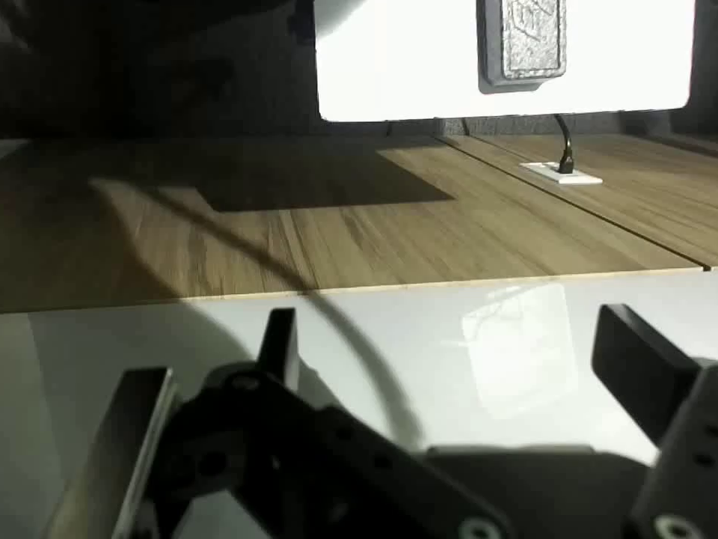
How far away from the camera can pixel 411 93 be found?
0.401 meters

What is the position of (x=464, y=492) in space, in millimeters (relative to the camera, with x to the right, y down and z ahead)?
(14, 31, 75)

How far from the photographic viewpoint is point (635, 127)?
1408 mm

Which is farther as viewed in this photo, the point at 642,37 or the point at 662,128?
the point at 662,128

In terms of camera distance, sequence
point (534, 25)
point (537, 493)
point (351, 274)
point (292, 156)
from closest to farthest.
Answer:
point (537, 493) → point (534, 25) → point (351, 274) → point (292, 156)

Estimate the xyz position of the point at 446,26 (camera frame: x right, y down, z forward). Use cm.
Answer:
(6.3, -17.6, 39.8)

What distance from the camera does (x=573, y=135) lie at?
4.539ft

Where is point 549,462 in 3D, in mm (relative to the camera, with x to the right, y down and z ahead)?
(32, 33, 94)

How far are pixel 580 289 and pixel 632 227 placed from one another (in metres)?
0.221

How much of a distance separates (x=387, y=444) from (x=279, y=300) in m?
0.440

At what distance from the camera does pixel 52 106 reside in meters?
1.173

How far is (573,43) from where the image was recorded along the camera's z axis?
413 millimetres

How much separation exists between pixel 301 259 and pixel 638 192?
58.9 cm

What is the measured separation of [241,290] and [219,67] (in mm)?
833

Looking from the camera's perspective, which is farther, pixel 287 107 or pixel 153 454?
pixel 287 107

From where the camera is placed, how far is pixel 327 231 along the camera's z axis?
69.5 cm

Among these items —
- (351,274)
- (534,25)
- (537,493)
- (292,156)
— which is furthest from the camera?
(292,156)

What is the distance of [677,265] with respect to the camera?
593 millimetres

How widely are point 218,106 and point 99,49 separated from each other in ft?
0.864

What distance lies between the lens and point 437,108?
0.405 meters

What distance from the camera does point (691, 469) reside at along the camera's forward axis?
0.083 meters

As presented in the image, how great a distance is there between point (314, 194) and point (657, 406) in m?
0.744

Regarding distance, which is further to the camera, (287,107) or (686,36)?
(287,107)
